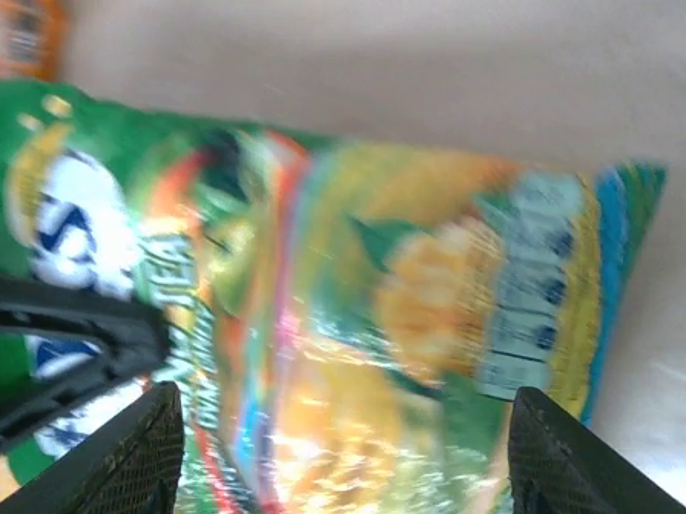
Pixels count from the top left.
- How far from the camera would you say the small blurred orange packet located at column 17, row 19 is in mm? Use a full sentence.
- Along the camera's viewing axis, the small blurred orange packet located at column 17, row 19 is 248mm out.
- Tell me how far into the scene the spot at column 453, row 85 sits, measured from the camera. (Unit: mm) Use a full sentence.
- From the look of it, the spot at column 453, row 85 is 150mm from the camera.
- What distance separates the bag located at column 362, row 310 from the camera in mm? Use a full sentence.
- The camera sees the bag located at column 362, row 310 at a depth of 119mm.
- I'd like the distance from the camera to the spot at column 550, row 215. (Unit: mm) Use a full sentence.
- The distance between the camera and the spot at column 550, row 215 comes out to 115mm.
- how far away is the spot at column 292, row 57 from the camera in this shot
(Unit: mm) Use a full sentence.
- The spot at column 292, row 57 lies at roughly 181mm from the camera.
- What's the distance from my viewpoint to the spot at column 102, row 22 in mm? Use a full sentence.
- The distance between the camera and the spot at column 102, row 22 comes out to 240mm.
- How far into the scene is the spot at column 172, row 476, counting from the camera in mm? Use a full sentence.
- The spot at column 172, row 476 is at a depth of 92mm.
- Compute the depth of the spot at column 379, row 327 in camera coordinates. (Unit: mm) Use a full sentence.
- The depth of the spot at column 379, row 327 is 118mm.
